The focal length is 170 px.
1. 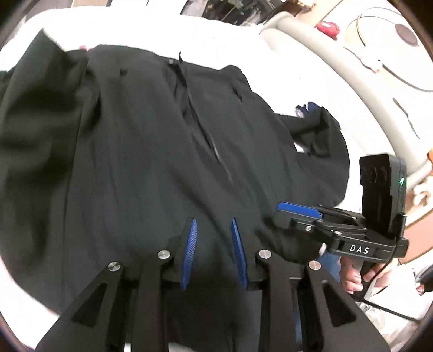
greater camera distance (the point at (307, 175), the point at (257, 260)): point at (307, 175)
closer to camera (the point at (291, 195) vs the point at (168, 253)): point at (168, 253)
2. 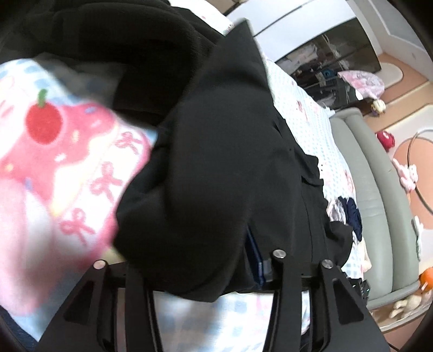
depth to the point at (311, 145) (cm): 60.8
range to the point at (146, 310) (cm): 4.4
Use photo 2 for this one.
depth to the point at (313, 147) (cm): 60.7
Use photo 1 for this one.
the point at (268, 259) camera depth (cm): 6.6
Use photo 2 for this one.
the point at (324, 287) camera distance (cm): 5.0
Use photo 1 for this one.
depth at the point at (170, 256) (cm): 7.1
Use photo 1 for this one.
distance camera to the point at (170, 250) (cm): 7.7
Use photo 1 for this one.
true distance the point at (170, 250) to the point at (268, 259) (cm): 4.8
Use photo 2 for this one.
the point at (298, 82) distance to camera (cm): 152.1
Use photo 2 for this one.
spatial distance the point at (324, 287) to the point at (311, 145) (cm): 69.6
